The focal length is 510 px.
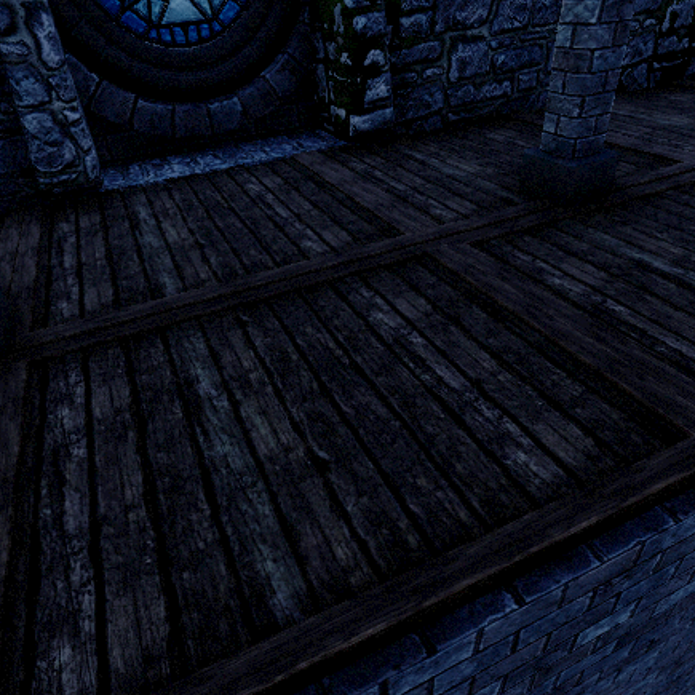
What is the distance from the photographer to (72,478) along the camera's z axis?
222 cm

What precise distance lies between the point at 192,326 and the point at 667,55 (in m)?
8.25

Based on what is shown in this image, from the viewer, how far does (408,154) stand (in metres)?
5.75

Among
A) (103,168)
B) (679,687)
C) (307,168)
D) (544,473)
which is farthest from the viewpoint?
(103,168)

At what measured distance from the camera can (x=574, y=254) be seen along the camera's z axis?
144 inches

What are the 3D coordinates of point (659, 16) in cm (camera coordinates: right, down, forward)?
(429, -458, 713)

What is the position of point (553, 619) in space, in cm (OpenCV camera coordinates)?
(79, 105, 204)

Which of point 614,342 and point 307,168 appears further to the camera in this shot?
point 307,168

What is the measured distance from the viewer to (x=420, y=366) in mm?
2725

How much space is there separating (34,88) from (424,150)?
3.92 meters

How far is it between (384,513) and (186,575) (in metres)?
0.76

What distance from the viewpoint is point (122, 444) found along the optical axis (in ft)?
7.77

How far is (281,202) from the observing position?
15.7 ft

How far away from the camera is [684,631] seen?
3220 mm

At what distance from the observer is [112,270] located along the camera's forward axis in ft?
12.5

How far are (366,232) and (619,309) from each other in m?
1.91

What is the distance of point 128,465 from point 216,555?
0.66m

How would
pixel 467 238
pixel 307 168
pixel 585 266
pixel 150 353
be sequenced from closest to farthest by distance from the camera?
pixel 150 353, pixel 585 266, pixel 467 238, pixel 307 168

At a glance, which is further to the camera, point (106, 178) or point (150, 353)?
point (106, 178)

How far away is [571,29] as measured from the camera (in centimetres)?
372

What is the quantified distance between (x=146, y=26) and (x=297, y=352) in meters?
4.95

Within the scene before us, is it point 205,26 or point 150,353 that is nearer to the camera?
point 150,353

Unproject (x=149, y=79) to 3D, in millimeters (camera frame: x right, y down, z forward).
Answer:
(-2302, -3113, 5748)
